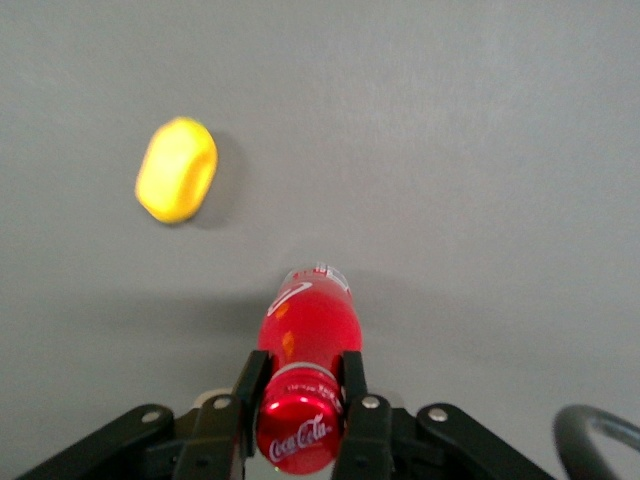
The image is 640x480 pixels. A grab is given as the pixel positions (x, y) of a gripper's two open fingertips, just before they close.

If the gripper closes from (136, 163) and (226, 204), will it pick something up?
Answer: Yes

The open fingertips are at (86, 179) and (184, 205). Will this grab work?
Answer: No

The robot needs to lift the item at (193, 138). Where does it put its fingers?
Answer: [[161, 128], [207, 220]]

